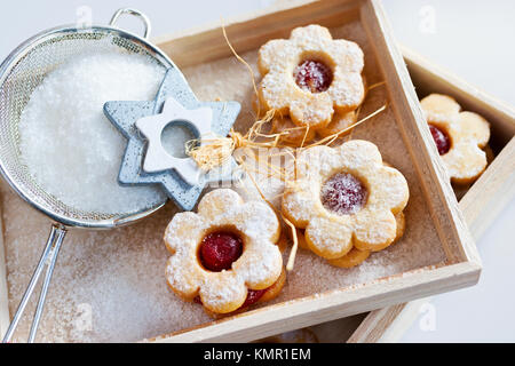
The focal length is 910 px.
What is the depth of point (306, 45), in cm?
42.8
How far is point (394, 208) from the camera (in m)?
0.395
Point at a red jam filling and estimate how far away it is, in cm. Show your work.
Pixel: (220, 251)
Endpoints: (203, 263), (239, 237)
Apparent size = √((239 − 203)² + (263 − 237)²) = 44 px
Real size ≈ 2.0 cm
Distance = focal length × real size ÷ apparent size = 910 × 2.0 ÷ 44 = 41.4 cm
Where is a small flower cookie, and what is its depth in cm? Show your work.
Pixel: (224, 252)
Endpoints: (183, 297), (267, 205)
Apparent size = √((267 − 183)² + (297 − 205)²) = 125 px
Real size ≈ 5.4 cm
Distance = focal length × real size ÷ apparent size = 910 × 5.4 ÷ 125 = 39.3 cm
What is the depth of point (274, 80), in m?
0.423
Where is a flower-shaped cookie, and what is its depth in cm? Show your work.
Pixel: (345, 198)
Endpoints: (286, 187), (401, 211)
Apparent size = √((401 − 286)² + (211 − 187)²) = 117 px
Real size ≈ 5.1 cm
Distance = focal length × real size ÷ apparent size = 910 × 5.1 ÷ 117 = 39.7 cm
